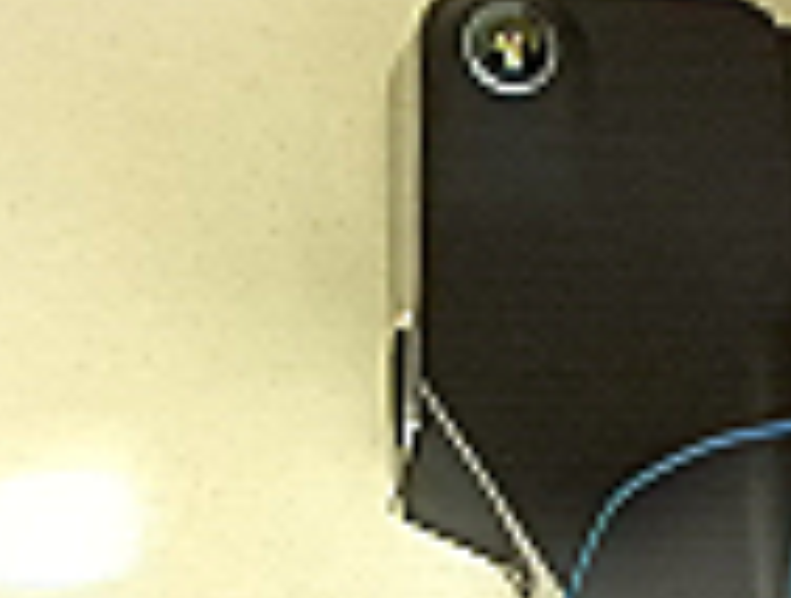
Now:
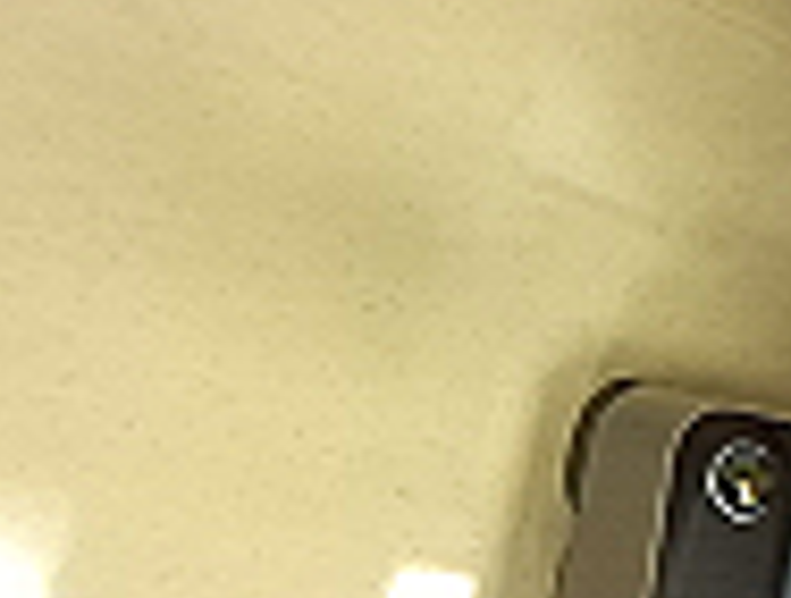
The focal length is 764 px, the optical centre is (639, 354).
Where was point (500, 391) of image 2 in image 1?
[328, 127]
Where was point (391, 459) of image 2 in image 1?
[226, 224]
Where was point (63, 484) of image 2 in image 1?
out of view
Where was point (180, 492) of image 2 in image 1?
[5, 304]
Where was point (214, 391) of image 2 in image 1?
[4, 190]
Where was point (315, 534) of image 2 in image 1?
[167, 320]
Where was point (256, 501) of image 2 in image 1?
[91, 297]
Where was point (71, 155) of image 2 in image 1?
out of view
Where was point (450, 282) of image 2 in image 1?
[233, 15]
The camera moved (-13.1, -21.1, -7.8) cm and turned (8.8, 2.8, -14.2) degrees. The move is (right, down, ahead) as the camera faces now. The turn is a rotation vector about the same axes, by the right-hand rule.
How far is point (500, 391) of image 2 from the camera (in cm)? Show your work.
Match in image 1: (328, 127)
Lens distortion: small
Corrected for the turn = (328, 127) rotated by (-8.8, -2.8, 14.2) degrees = (348, 174)
Parallax in y = 174 - 391 = -217 px
Pixels from centre = 174 - 354 = -180 px
Depth = (focal length · move down - pixels from centre · move ahead) / parallax = (764 · (-21.1) - (-180) · (-7.8)) / (-217) = (-16120.4 - 1404) / (-217) = -17524.4 / (-217) = 80.8 cm
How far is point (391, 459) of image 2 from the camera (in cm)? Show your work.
Match in image 1: (226, 224)
Lens distortion: small
Corrected for the turn = (226, 224) rotated by (-8.8, -2.8, 14.2) degrees = (218, 238)
Parallax in y = 238 - 459 = -221 px
Pixels from centre = 238 - 354 = -116 px
Depth = (focal length · move down - pixels from centre · move ahead) / parallax = (764 · (-21.1) - (-116) · (-7.8)) / (-221) = (-16120.4 - 904.8) / (-221) = -17025.2 / (-221) = 77.0 cm
